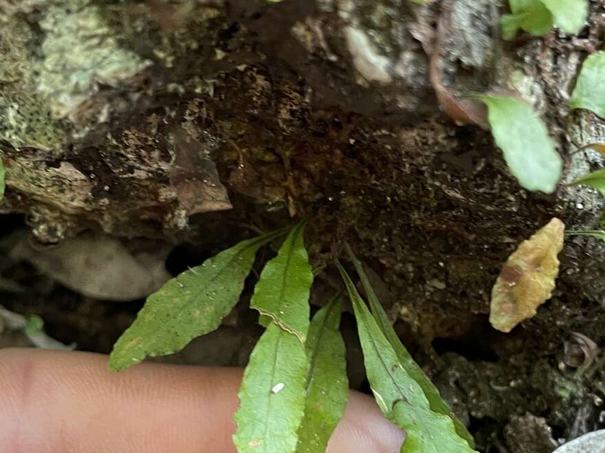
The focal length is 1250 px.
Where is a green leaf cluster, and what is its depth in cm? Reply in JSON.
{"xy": [320, 397], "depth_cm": 14.4}
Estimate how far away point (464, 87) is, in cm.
12.0
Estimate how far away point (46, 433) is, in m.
0.152
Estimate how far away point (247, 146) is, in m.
0.139
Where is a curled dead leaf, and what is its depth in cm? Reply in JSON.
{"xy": [527, 277], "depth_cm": 13.2}
